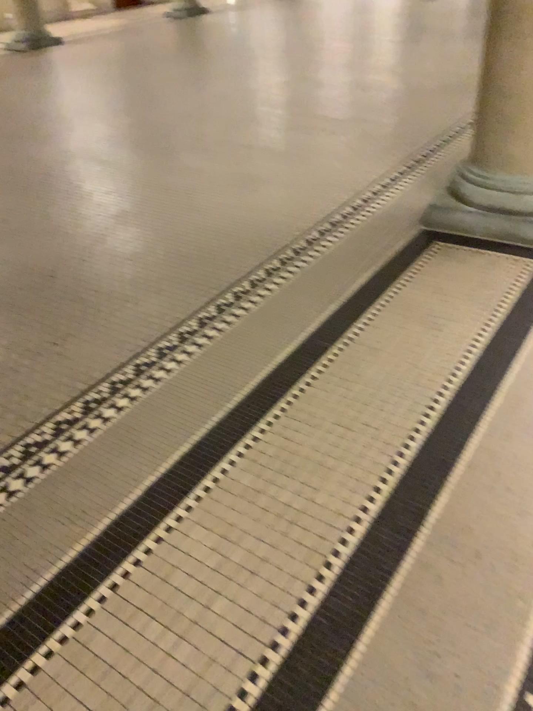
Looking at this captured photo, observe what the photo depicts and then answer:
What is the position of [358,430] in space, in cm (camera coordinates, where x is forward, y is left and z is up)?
(185, -29, -26)

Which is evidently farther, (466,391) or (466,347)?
(466,347)

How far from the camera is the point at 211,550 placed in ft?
4.99

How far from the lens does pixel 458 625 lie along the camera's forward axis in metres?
1.30

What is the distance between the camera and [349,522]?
1555 millimetres

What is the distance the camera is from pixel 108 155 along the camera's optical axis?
4543 millimetres

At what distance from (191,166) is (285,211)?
3.71ft

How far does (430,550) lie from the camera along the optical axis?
1467 mm

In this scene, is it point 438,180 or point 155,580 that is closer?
point 155,580

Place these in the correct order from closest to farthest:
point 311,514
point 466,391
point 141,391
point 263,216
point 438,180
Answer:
point 311,514 < point 466,391 < point 141,391 < point 263,216 < point 438,180

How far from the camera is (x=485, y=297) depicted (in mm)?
2457

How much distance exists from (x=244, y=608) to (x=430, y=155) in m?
3.37

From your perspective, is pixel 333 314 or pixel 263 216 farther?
pixel 263 216

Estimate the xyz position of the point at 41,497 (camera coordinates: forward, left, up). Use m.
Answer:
(1.71, 0.65, -0.43)

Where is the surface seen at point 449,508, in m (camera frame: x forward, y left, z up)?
(1.57, -0.49, -0.43)

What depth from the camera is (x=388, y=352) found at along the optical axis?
2.17 metres

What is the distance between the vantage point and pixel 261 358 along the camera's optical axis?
220 centimetres

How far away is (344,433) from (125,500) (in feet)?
2.26

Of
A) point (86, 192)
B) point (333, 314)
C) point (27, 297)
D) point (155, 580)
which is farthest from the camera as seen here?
point (86, 192)

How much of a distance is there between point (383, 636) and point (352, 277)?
1.68 metres

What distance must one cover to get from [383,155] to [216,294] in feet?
6.89

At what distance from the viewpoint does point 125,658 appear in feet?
4.25

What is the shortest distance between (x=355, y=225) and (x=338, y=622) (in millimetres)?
2254
